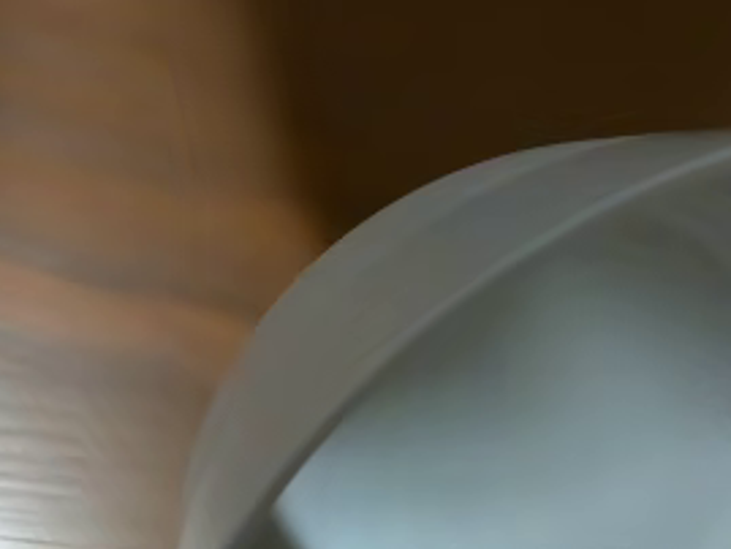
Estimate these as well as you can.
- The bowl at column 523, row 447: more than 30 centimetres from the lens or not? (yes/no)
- No
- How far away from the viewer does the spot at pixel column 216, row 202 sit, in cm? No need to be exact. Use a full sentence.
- In camera coordinates, the spot at pixel column 216, row 202 has a depth of 18 centimetres.
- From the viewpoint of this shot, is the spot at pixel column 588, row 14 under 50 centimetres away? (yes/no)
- Yes
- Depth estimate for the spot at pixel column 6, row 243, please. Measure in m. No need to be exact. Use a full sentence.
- The spot at pixel column 6, row 243 appears at a camera distance of 0.17 metres.
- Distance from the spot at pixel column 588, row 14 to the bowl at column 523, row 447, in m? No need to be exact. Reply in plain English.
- Straight-line distance, the bowl at column 523, row 447 to the spot at pixel column 588, row 14: 0.10 metres.
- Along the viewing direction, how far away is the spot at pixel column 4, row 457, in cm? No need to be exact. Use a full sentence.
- The spot at pixel column 4, row 457 has a depth from the camera of 18 centimetres.
